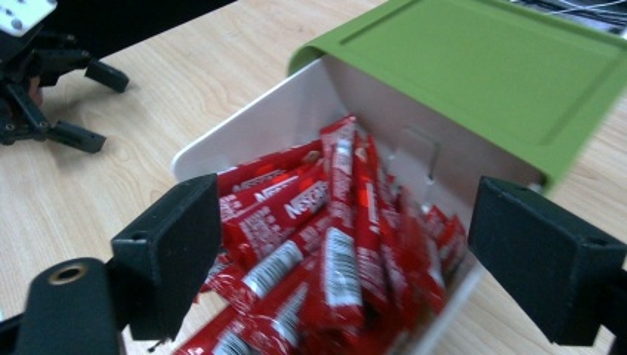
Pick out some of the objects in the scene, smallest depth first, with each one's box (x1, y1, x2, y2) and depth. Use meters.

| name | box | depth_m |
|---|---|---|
| red coffee stick packet | [302, 121, 364, 330] | 0.117 |
| red coffee stick packet | [398, 188, 447, 314] | 0.120 |
| red coffee stick packet | [238, 256, 316, 355] | 0.131 |
| red coffee stick packet | [210, 212, 330, 314] | 0.146 |
| red coffee stick packet | [353, 135, 389, 312] | 0.149 |
| red coffee stick packet | [223, 164, 328, 269] | 0.154 |
| red coffee stick packet | [200, 253, 232, 293] | 0.163 |
| red coffee stick packet | [219, 164, 312, 223] | 0.170 |
| red coffee stick packet | [217, 139, 322, 197] | 0.186 |
| red coffee stick packet | [319, 115, 356, 169] | 0.207 |

